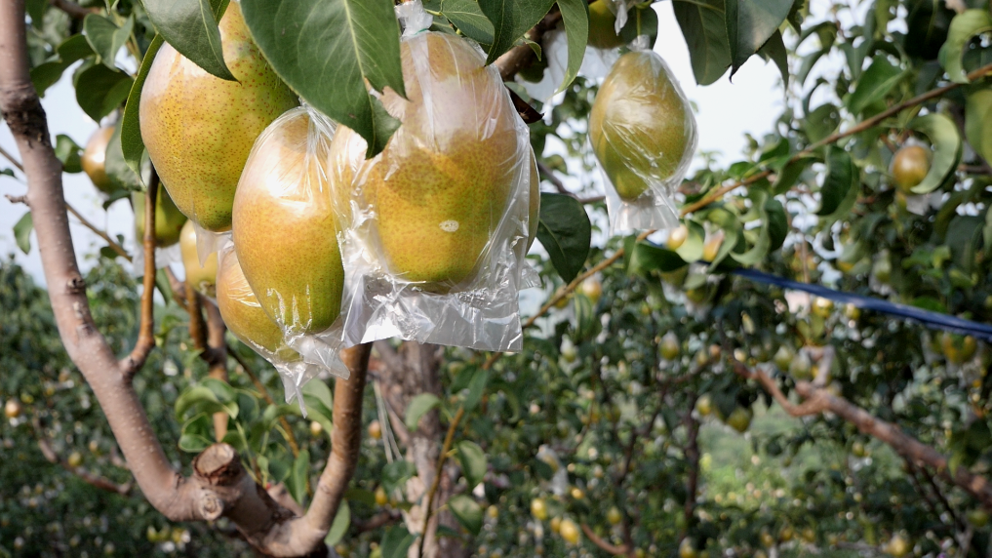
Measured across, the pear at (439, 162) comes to 8.1 cm.
